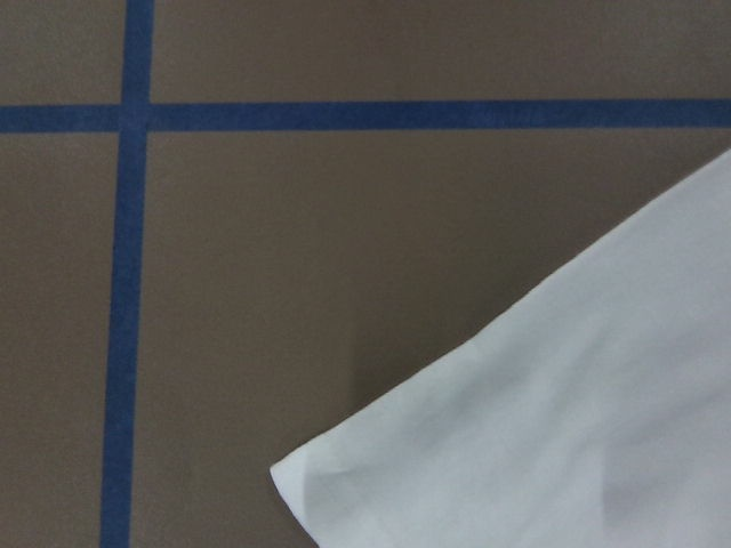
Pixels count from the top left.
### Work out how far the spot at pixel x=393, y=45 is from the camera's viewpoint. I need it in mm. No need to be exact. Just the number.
182

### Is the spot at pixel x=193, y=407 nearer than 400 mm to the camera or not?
Yes

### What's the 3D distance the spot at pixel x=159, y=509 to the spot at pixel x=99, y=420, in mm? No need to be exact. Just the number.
35

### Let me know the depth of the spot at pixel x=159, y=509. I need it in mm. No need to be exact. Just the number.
174

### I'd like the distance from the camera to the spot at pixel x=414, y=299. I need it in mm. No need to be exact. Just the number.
175

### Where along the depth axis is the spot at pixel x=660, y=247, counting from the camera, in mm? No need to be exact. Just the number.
172

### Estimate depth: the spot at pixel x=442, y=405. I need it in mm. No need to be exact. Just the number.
171

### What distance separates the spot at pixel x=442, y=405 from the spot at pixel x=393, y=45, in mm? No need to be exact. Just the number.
123

